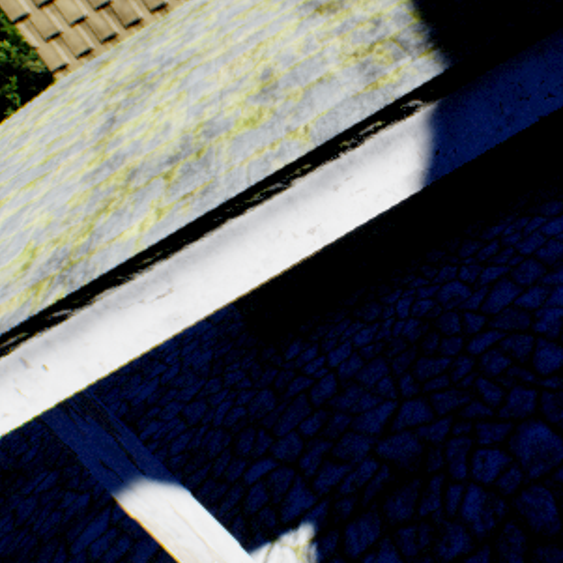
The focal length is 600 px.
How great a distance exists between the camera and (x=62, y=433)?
333 centimetres

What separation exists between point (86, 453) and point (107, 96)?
2658 mm

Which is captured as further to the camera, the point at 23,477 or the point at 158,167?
the point at 23,477

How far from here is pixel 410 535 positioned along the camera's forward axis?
4346 millimetres

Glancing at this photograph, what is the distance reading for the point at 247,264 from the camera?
2.31 meters

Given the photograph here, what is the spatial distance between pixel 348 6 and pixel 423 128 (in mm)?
1373

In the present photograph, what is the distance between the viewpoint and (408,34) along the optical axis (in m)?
2.30

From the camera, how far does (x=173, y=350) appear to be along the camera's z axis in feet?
33.3

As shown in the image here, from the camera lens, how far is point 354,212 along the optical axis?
221 centimetres

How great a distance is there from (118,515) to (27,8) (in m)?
5.44

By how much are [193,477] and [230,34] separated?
459 centimetres

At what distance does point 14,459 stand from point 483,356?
24.8ft

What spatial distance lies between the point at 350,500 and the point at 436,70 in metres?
3.96

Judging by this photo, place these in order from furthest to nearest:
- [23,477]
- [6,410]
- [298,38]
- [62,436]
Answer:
[23,477] → [62,436] → [298,38] → [6,410]

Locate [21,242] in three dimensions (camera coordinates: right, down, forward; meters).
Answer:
(-1.16, -0.20, 3.05)

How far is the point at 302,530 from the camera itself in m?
5.10

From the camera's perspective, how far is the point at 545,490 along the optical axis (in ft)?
12.8

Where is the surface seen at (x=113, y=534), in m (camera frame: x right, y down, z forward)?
(-1.62, 2.54, 6.85)

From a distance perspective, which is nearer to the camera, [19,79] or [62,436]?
[62,436]

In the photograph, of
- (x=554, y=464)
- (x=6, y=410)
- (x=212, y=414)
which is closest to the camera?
(x=6, y=410)

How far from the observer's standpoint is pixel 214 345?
934 cm

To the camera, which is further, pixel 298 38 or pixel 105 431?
pixel 105 431

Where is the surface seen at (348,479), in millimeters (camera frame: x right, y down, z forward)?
(615, 1656, 5211)
